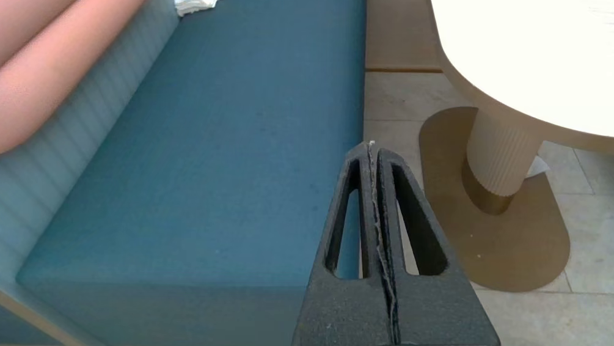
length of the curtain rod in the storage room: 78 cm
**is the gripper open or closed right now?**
it's closed

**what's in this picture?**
a black gripper is pointing out over a padded bench seat, with a round-edged table on a ribbed pedestal to the right and some pinkish cushions at the upper left.

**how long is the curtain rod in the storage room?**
the curtain rod is 78 cm long.

**Give me the range from the camera to pixel x=215, y=3. [centimeters] Round it. Don't use digits.**
one hundred nineteen centimetres

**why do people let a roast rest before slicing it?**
resting helps the meat hold on to its juices when it's cut.

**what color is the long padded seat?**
the seat is a dark teal blue.

